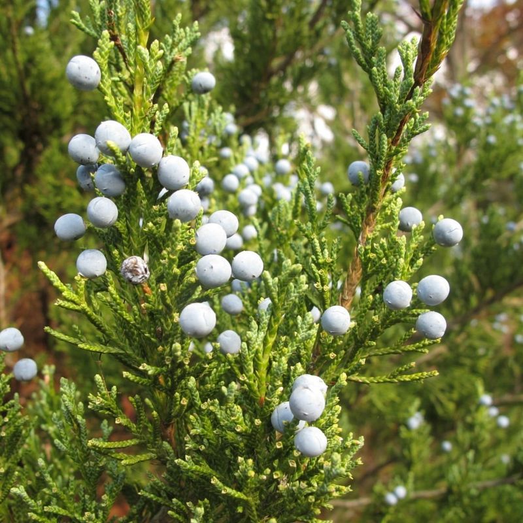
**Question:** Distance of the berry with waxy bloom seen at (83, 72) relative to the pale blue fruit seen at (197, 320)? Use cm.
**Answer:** I'd say 4.4 cm.

